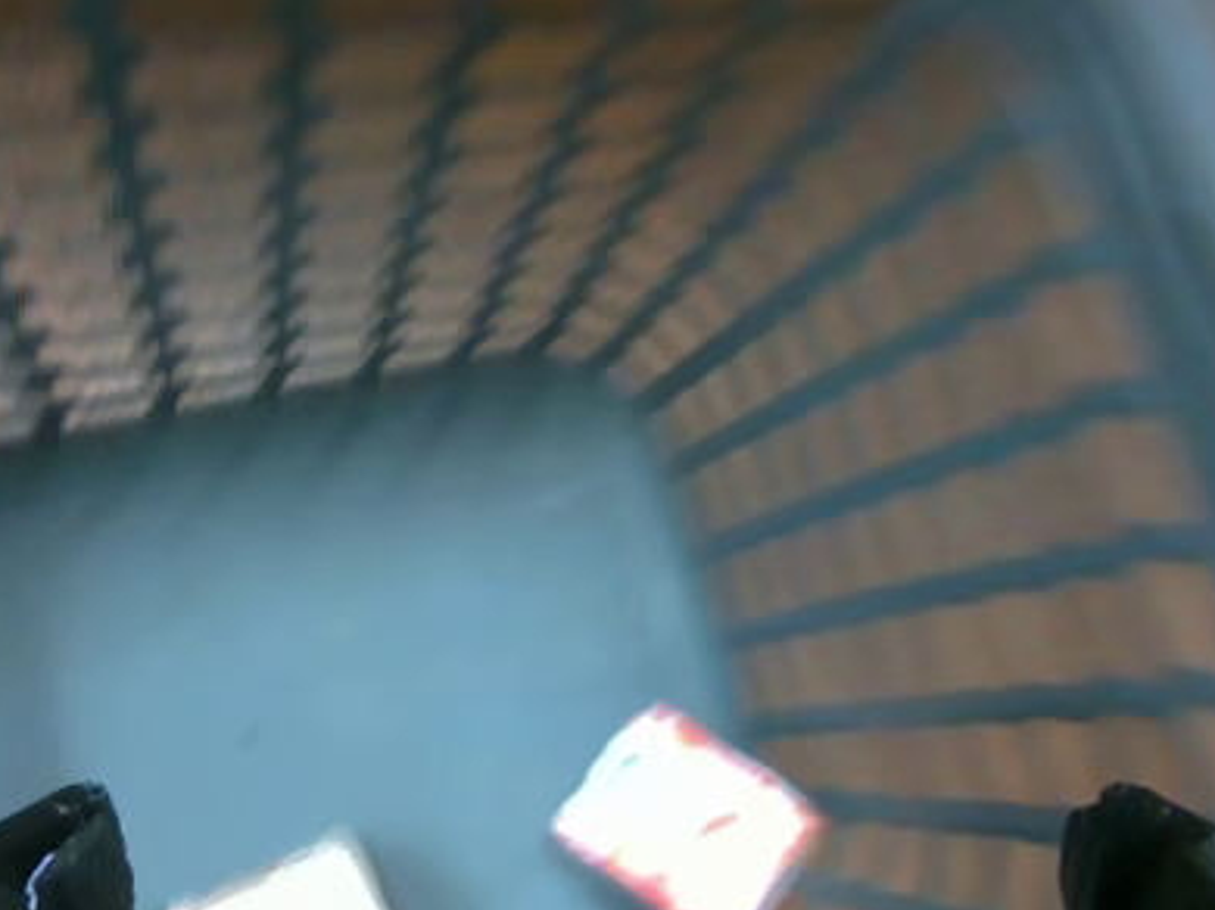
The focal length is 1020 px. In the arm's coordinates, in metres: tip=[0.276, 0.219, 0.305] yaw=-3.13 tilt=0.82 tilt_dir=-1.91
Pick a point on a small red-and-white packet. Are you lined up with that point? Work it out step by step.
Small red-and-white packet: pixel (680, 821)
Where the gripper would land if lowered straight down: (320, 807)
Offset right in the picture ≈ 0.129 m
Offset up in the picture ≈ -0.004 m
Picture right, in the arm's axes = (cos(yaw), sin(yaw)) = (cos(-3.13), sin(-3.13)) = (-1.000, -0.012)
Picture up, in the arm's axes = (-sin(yaw), cos(yaw)) = (0.012, -1.000)
Move = offset right × picture right + offset up × picture up = 0.129 × (-1.000, -0.012) + (-0.004) × (0.012, -1.000) = (-0.129, 0.002) m
New position = tip + move = (0.276, 0.219) + (-0.129, 0.002) = (0.147, 0.221) m
Length of the move = √((-0.129)² + 0.002²) = 0.129 m
Lined up (within 0.02 m)? 0.129 ≥ 0.02, so no
